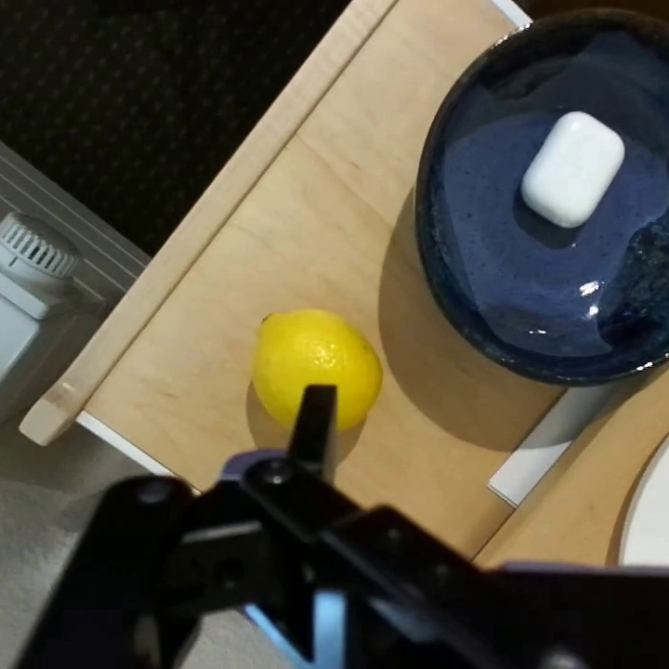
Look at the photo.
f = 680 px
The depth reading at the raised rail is 15 in.
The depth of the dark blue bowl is 16 in.
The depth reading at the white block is 15 in.
